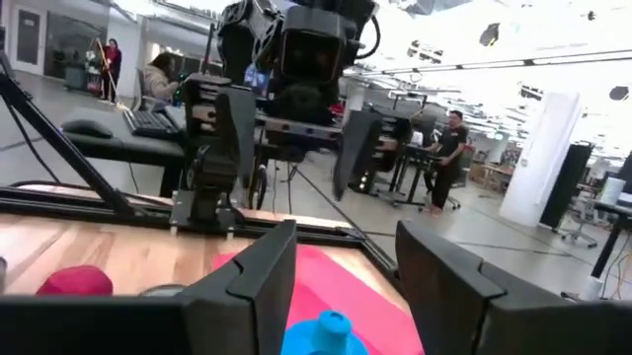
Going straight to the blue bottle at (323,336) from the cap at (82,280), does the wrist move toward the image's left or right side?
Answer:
right
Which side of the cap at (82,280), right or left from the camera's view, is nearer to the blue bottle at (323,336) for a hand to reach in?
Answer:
right
